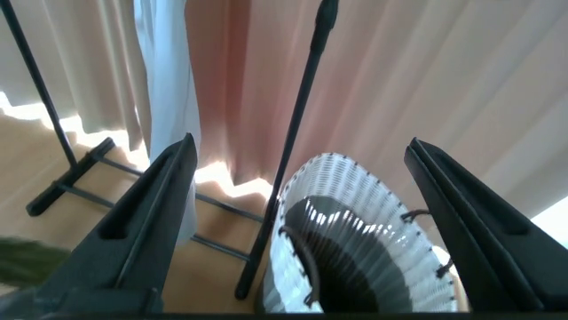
<question>Report the depth value at the spot at (x=300, y=225). Give it in inches. Tell me briefly.</question>
<answer>The spot at (x=300, y=225) lies at roughly 34.4 inches from the camera.</answer>
